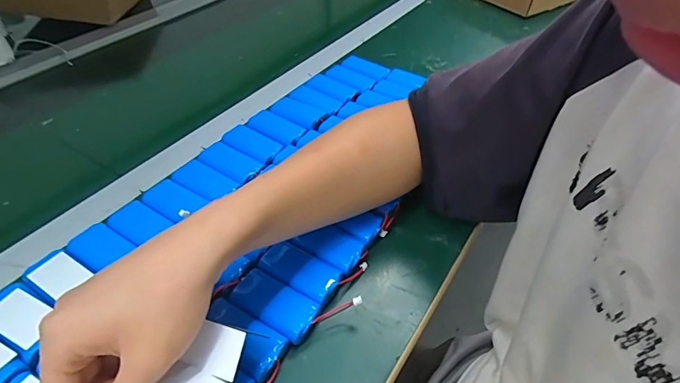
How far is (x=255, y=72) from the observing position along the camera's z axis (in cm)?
110.6

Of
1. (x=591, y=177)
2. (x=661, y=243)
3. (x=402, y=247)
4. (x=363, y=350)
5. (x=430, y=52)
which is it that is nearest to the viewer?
(x=661, y=243)

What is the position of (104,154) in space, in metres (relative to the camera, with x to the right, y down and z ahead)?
(-0.475, -0.075, 0.862)

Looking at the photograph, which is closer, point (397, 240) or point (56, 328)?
point (56, 328)

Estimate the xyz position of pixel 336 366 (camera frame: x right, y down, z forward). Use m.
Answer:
(-0.002, 0.132, 0.314)

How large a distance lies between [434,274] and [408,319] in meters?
0.05

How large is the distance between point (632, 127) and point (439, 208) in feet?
0.61

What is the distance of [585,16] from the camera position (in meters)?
0.29

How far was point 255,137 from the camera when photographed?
0.48m

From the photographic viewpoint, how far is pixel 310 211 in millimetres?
311

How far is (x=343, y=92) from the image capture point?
546 millimetres

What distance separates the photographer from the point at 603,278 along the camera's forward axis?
0.773 feet

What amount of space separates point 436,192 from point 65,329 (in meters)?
0.29

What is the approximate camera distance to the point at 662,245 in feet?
0.66

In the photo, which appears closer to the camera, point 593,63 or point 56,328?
point 56,328

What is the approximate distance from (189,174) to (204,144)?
8.8cm

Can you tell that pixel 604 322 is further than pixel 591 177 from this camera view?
No

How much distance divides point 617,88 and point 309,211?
0.696ft

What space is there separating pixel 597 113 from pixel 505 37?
0.52m

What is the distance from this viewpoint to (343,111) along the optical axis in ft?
1.71

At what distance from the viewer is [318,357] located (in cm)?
31.8

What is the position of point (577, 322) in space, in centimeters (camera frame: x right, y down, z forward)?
(14.8, 8.2, 25.9)

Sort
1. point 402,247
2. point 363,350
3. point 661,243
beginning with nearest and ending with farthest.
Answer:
point 661,243 → point 363,350 → point 402,247
